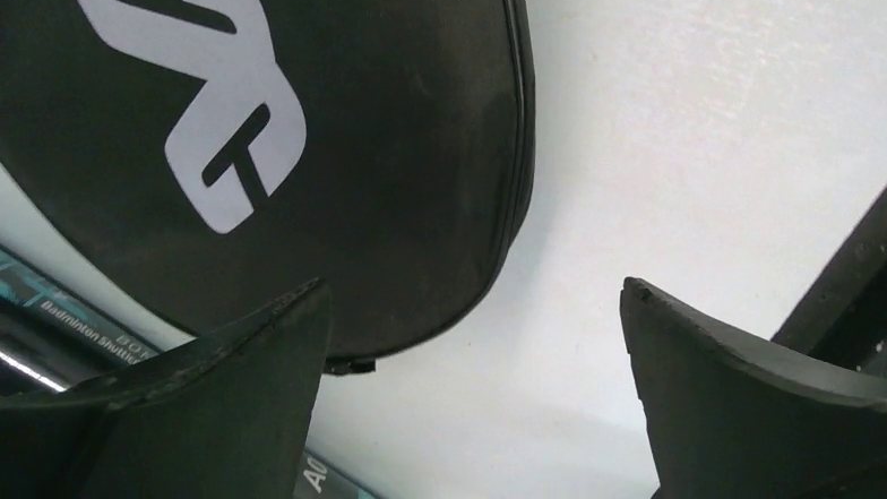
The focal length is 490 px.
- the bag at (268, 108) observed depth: 6.7 inches
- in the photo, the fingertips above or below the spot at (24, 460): above
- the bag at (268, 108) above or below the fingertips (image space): above
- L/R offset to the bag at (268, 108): 2.9 inches to the left
